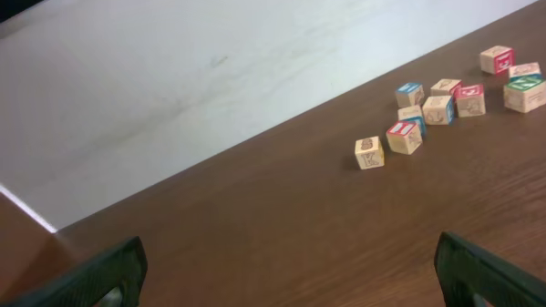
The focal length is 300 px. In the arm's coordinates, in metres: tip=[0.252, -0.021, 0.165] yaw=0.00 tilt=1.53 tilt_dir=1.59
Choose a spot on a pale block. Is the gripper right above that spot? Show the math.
Pale block: pixel (404, 134)
Going straight down, the gripper lands: below the image
Gap right in the image ≈ 0.093 m
Gap up in the image ≈ 0.265 m
Image right, in the arm's axes = (cos(yaw), sin(yaw)) = (cos(0.00), sin(0.00)) = (1.000, 0.000)
Image up, in the arm's axes = (-sin(yaw), cos(yaw)) = (0.000, 1.000)
Move = gap right * image right + gap up * image up = 0.093 * (1.000, 0.000) + 0.265 * (0.000, 1.000) = (0.093, 0.265) m
Goal = tip + move = (0.252, -0.021) + (0.093, 0.265) = (0.345, 0.244) m
Length of the move = sqrt(0.093^2 + 0.265^2) = 0.281 m
Lined up (within 0.02 m)? 0.281 >= 0.02, so no
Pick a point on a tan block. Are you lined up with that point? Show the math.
Tan block: pixel (369, 154)
Going straight down, the gripper lands: below the image
Gap right in the image ≈ 0.045 m
Gap up in the image ≈ 0.258 m
Image right, in the arm's axes = (cos(yaw), sin(yaw)) = (cos(0.00), sin(0.00)) = (1.000, 0.000)
Image up, in the arm's axes = (-sin(yaw), cos(yaw)) = (0.000, 1.000)
Move = gap right * image right + gap up * image up = 0.045 * (1.000, 0.000) + 0.258 * (0.000, 1.000) = (0.045, 0.258) m
Goal = tip + move = (0.252, -0.021) + (0.045, 0.258) = (0.297, 0.237) m
Length of the move = sqrt(0.045^2 + 0.258^2) = 0.262 m
Lined up (within 0.02 m)? 0.262 >= 0.02, so no
